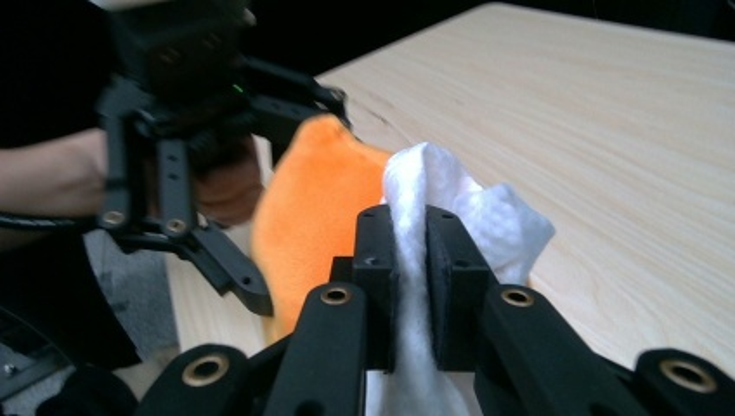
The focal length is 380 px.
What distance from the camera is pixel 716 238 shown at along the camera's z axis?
23.7 cm

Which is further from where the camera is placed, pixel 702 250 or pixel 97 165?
pixel 97 165

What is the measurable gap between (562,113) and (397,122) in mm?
167

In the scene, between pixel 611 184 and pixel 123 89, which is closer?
pixel 123 89

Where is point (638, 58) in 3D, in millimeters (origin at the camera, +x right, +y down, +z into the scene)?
(300, -165, 412)

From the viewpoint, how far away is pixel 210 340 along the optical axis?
0.867 ft

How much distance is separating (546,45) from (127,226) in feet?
1.69

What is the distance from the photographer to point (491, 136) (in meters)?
0.37

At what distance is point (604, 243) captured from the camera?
25.2cm

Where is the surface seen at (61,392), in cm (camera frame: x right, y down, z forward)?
(-27.2, 16.5, 33.3)

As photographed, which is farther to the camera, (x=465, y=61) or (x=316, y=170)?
(x=465, y=61)

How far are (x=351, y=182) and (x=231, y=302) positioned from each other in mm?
190

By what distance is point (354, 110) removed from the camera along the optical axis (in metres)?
0.47

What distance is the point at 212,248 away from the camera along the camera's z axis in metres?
0.14

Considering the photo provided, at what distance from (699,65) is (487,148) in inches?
9.44

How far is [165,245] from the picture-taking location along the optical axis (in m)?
0.14

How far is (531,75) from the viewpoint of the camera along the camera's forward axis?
1.430 feet

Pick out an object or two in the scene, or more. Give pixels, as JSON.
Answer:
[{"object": "folded white wipe", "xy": [460, 208]}]
